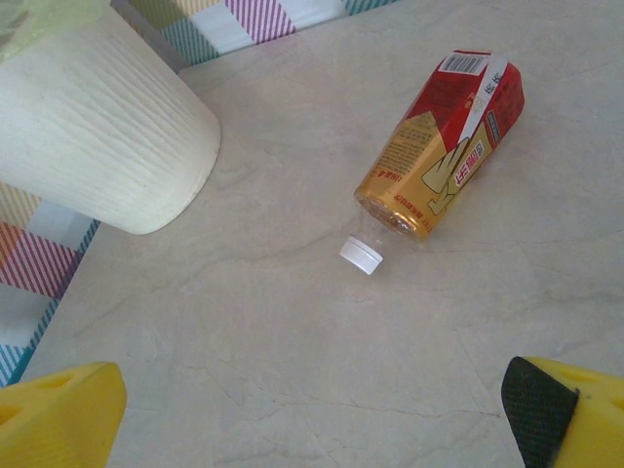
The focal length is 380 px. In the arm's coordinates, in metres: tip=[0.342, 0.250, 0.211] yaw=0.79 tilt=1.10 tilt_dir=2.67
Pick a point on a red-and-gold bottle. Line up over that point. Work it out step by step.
Red-and-gold bottle: at (439, 146)
Going straight down, the gripper lands at: (474, 433)
Offset right in the image ≈ 0.028 m, after correcting for the viewing angle (in raw pixels, the point is left of the landing spot)
Offset up in the image ≈ 0.174 m
Image right, in the arm's axes = (cos(yaw), sin(yaw)) = (cos(0.79), sin(0.79)) = (0.704, 0.710)
Image up, in the arm's axes = (-sin(yaw), cos(yaw)) = (-0.710, 0.704)
Move = offset right × image right + offset up × image up = 0.028 × (0.704, 0.710) + 0.174 × (-0.710, 0.704) = (-0.104, 0.142) m
New position = tip + move = (0.342, 0.250) + (-0.104, 0.142) = (0.238, 0.392) m
Length of the move = √((-0.104)² + 0.142²) = 0.176 m
Lined up before the move (within 0.02 m)? 0.176 ≥ 0.02, so no
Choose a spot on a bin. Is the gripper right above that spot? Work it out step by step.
Bin: at (97, 127)
Going straight down, the gripper lands at: (474, 433)
Offset right in the image ≈ -0.279 m
Offset up in the image ≈ 0.283 m
Image right, in the arm's axes = (cos(yaw), sin(yaw)) = (cos(0.79), sin(0.79)) = (0.704, 0.710)
Image up, in the arm's axes = (-sin(yaw), cos(yaw)) = (-0.710, 0.704)
Move = offset right × image right + offset up × image up = -0.279 × (0.704, 0.710) + 0.283 × (-0.710, 0.704) = (-0.397, 0.001) m
New position = tip + move = (0.342, 0.250) + (-0.397, 0.001) = (-0.055, 0.251) m
Length of the move = √((-0.397)² + 0.001²) = 0.397 m
Lined up (within 0.02 m)? 0.397 ≥ 0.02, so no
